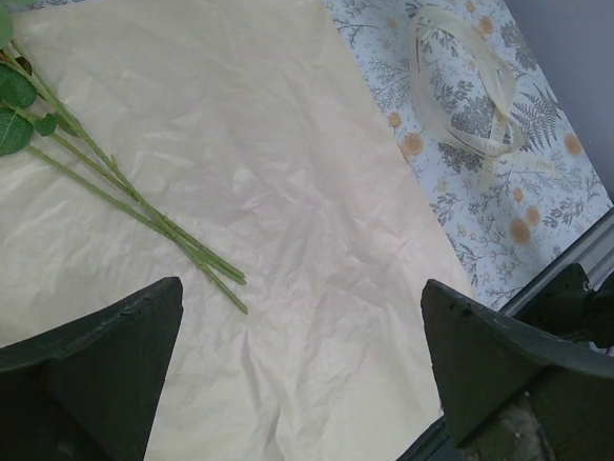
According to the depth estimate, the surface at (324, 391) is 40.7 cm from the camera.
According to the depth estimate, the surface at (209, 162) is 41.0 cm from the camera.
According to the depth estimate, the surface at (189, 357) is 36.5 cm from the camera.
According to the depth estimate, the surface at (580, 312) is 49.5 cm from the camera.
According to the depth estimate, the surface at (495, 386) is 9.1 cm from the camera.
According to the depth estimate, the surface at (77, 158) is 36.1 cm from the camera.
